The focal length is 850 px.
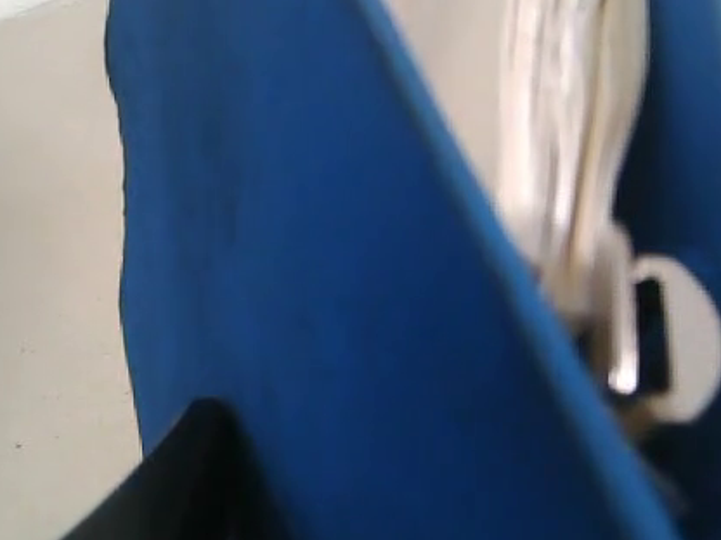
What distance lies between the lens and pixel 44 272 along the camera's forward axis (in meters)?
0.58

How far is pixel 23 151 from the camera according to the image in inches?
28.52

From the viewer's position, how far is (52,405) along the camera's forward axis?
1.591 feet

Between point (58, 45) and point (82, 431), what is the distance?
56.4 centimetres

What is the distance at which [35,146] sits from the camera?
72.6cm

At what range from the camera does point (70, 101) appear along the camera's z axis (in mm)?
785

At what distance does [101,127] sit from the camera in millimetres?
734

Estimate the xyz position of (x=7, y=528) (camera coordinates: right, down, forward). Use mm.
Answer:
(-171, 126, 425)

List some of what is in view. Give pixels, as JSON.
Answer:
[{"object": "binder cover", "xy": [328, 236]}]

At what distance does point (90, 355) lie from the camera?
511mm

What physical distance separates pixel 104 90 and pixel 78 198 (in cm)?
18.3

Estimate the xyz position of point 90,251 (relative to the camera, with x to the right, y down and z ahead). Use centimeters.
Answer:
(-18.6, -1.3, 59.3)

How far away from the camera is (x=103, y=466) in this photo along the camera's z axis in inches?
17.47

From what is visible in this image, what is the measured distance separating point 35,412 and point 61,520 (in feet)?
0.27

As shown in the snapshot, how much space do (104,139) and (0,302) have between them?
20.1 cm
